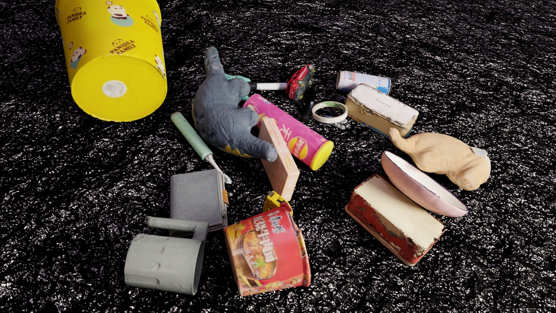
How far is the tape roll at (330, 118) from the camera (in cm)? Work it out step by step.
Endpoints: (311, 112), (347, 112)
Physical size ≈ 8.8 cm
Size in the image = 347 − 311 = 36 px
Focal length ≈ 400 px
Distance = focal length × physical size / size in the image = 400 × 8.8 / 36 = 97.8 cm
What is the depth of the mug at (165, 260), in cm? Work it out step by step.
Endpoints: (129, 248), (203, 259)
Physical size ≈ 11.9 cm
Size in the image = √((203 − 129)² + (259 − 248)²) = 75 px
Distance = focal length × physical size / size in the image = 400 × 11.9 / 75 = 63.5 cm
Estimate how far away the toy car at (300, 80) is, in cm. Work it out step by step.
Endpoints: (311, 64), (289, 98)
Physical size ≈ 10.3 cm
Size in the image = √((311 − 289)² + (98 − 64)²) = 40 px
Distance = focal length × physical size / size in the image = 400 × 10.3 / 40 = 103.0 cm
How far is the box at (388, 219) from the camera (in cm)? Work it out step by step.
Endpoints: (356, 186), (429, 248)
Physical size ≈ 18.0 cm
Size in the image = √((429 − 356)² + (248 − 186)²) = 96 px
Distance = focal length × physical size / size in the image = 400 × 18.0 / 96 = 75.0 cm
